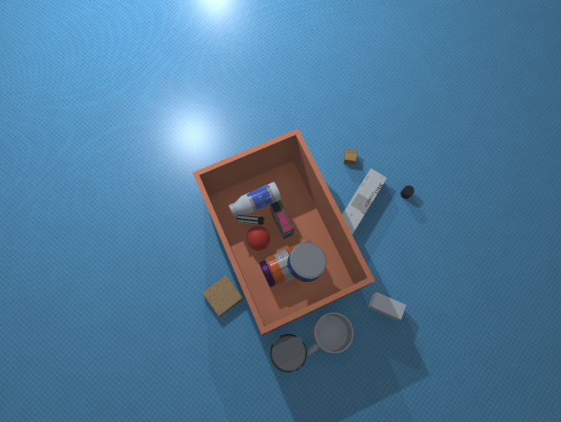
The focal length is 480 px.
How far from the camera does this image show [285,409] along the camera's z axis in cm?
111.1

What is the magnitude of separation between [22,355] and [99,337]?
178mm

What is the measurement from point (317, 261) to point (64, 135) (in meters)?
0.750

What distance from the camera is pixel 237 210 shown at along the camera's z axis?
1.120 m

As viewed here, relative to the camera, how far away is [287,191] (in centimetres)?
123.9

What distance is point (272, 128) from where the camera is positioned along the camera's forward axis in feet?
4.221

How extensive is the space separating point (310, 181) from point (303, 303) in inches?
11.60

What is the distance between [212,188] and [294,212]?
0.702 feet

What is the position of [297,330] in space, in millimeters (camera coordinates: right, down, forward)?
(40, 282, 1155)

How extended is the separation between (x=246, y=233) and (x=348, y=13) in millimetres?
707

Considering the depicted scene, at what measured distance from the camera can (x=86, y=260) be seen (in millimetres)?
1191

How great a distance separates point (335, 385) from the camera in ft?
3.693

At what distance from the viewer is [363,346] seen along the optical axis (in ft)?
3.767

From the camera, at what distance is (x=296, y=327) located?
115.7 centimetres

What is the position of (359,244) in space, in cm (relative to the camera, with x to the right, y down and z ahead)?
(19.7, 8.4, 120.9)

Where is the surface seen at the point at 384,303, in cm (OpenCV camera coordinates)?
(24.1, 21.5, 112.8)

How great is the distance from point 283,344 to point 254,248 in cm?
25.1

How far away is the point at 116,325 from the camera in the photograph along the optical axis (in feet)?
3.784
